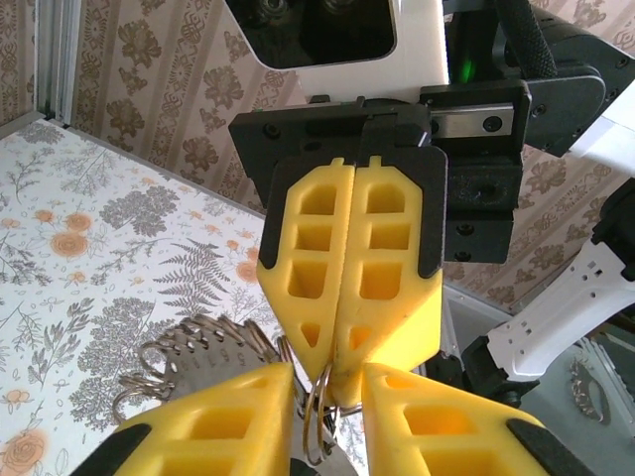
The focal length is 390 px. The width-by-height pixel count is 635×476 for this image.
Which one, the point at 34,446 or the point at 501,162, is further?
the point at 34,446

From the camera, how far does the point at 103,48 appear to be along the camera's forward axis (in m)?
0.613

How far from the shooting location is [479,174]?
0.439ft

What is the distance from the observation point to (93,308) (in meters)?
0.441

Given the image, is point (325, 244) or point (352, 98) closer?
point (325, 244)

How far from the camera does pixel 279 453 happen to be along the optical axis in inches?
2.92

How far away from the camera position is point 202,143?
0.700 m

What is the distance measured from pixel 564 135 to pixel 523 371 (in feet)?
1.186

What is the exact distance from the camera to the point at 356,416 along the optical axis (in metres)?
0.503

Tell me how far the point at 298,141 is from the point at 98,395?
0.378 meters

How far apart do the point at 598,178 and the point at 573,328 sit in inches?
15.24

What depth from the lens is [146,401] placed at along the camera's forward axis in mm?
396

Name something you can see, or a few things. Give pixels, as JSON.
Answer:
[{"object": "thin double-wire keyring", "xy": [317, 421]}]

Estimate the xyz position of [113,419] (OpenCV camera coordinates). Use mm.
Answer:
(-202, 177, 373)

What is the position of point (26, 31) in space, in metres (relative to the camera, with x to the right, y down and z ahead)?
(-0.430, -0.303, 0.560)

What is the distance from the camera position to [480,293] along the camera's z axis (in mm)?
864

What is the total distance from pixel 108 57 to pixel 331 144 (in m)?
0.657

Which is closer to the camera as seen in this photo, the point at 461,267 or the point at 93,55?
the point at 93,55
